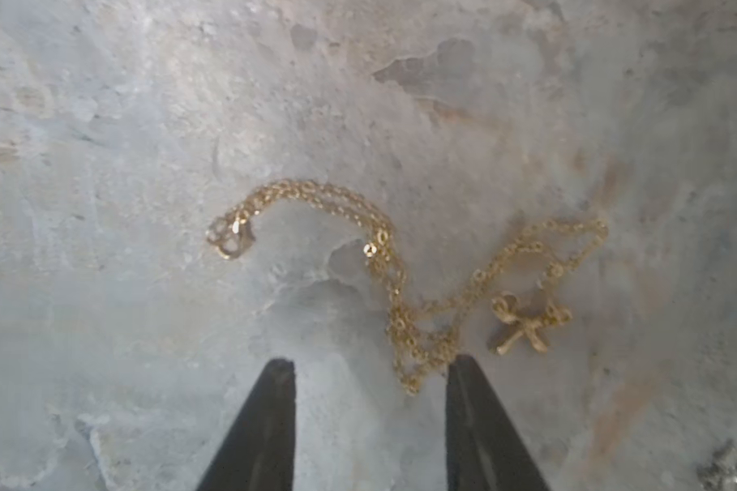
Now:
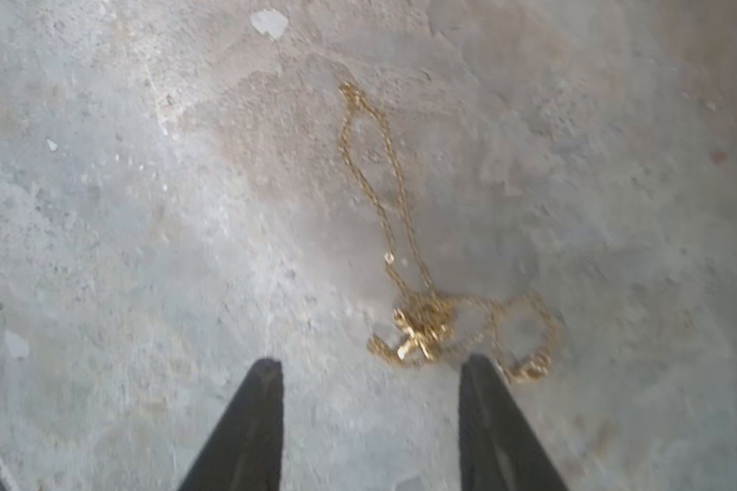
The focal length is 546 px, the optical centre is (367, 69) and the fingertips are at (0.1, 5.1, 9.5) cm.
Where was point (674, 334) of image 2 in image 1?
[720, 32]
